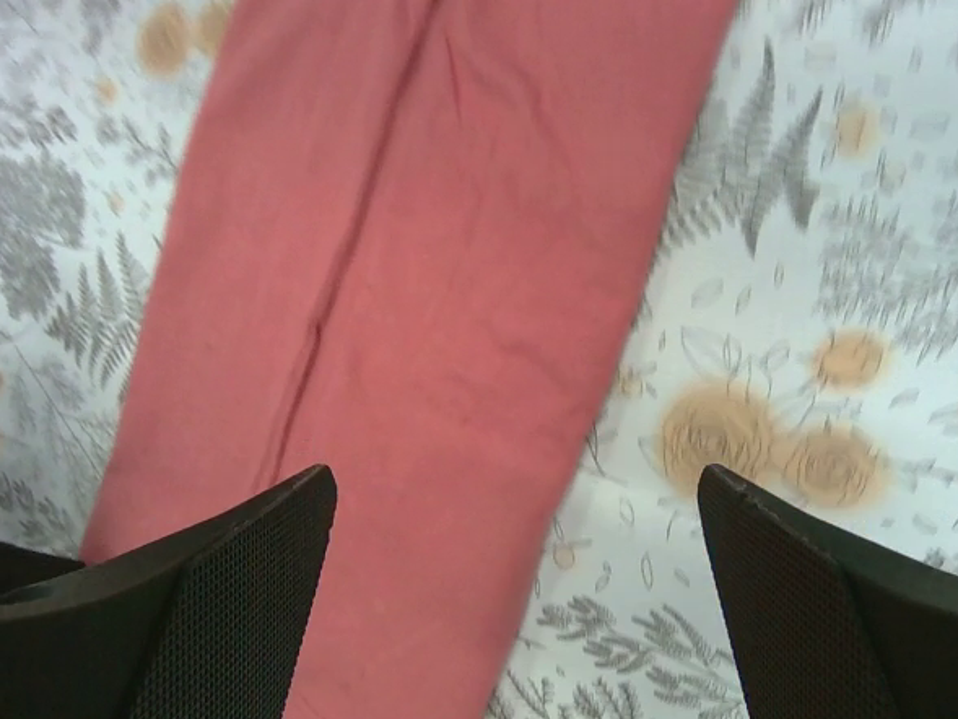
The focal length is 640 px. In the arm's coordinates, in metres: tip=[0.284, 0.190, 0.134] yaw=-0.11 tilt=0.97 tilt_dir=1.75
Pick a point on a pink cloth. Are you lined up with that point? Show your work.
Pink cloth: at (425, 187)
Spot straight below the gripper: (630, 456)
Offset right in the picture ≈ -0.093 m
Offset up in the picture ≈ 0.120 m
Picture right, in the arm's axes = (cos(yaw), sin(yaw)) = (cos(-0.11), sin(-0.11)) = (0.994, -0.110)
Picture up, in the arm's axes = (-sin(yaw), cos(yaw)) = (0.110, 0.994)
Move = offset right · picture right + offset up · picture up = -0.093 · (0.994, -0.110) + 0.120 · (0.110, 0.994) = (-0.079, 0.130) m
New position = tip + move = (0.284, 0.190) + (-0.079, 0.130) = (0.205, 0.320) m
Length of the move = √((-0.079)² + 0.130²) = 0.152 m
Lined up (within 0.02 m)? 0.152 ≥ 0.02, so no
